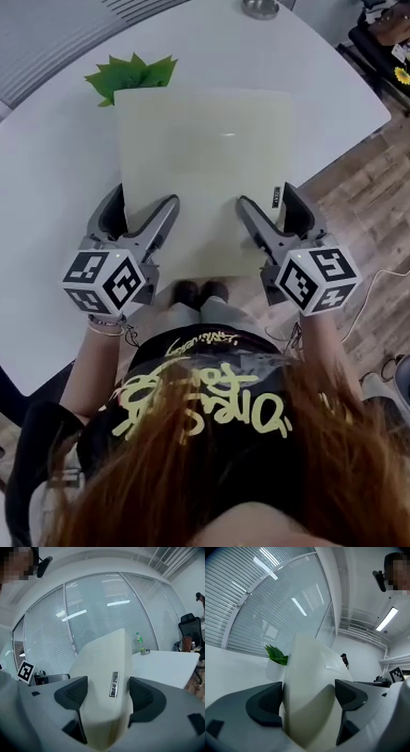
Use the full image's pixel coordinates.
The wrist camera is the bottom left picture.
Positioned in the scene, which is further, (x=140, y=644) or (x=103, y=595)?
(x=103, y=595)

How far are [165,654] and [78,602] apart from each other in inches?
44.51

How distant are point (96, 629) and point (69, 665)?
0.552 meters

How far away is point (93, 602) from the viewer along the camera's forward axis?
0.686m

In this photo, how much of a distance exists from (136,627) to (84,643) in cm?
68.6

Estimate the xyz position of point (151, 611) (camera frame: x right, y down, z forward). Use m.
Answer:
(0.732, -0.588, 0.659)

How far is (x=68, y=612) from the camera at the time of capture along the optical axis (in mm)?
694

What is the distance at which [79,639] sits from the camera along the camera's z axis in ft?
2.290

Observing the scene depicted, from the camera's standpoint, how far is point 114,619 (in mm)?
687

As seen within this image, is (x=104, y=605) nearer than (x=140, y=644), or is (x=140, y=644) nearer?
(x=140, y=644)

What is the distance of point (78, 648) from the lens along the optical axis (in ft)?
2.292

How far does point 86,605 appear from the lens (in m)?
0.689

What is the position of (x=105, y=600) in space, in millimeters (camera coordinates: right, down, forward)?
(25, -662, 682)

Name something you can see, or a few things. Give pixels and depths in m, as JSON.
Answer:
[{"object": "bottle", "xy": [139, 642], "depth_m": 0.611}]

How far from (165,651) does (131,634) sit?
42.9 centimetres

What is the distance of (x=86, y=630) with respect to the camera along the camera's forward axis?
0.696 meters

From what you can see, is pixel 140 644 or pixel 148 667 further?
pixel 140 644

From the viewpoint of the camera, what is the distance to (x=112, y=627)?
27.20 inches
